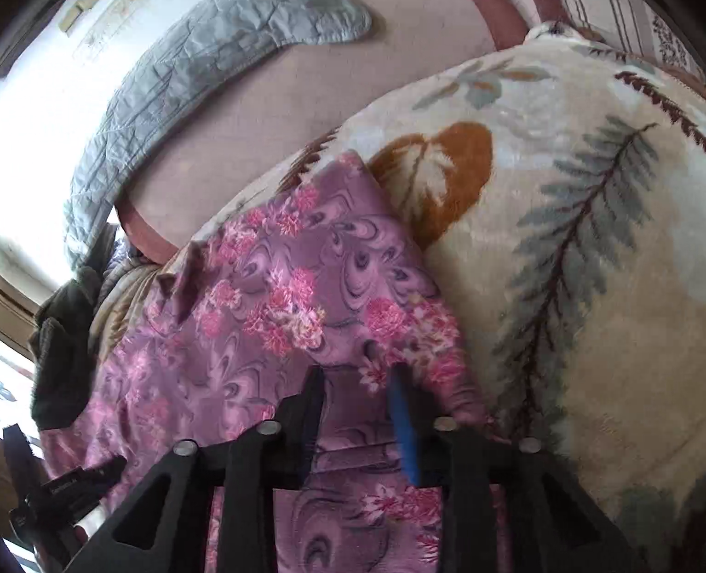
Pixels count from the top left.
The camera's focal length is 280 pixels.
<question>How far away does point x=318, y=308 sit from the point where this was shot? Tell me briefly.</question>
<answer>Somewhere near 15.5 cm.</answer>
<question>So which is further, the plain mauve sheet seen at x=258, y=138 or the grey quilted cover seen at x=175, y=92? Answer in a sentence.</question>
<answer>It's the plain mauve sheet.</answer>
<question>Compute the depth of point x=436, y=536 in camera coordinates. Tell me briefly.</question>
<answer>About 6.8 cm.</answer>
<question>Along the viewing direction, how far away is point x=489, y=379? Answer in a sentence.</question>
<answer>I'd say 10.1 cm.</answer>
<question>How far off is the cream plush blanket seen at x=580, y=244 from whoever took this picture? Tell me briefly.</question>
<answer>Around 10.0 cm.</answer>
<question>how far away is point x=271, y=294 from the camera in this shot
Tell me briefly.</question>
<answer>18.2 cm or so.</answer>
